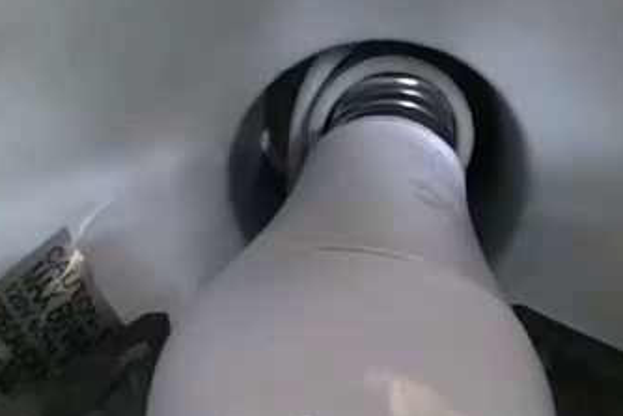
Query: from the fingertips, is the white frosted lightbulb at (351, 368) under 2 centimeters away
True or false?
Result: false
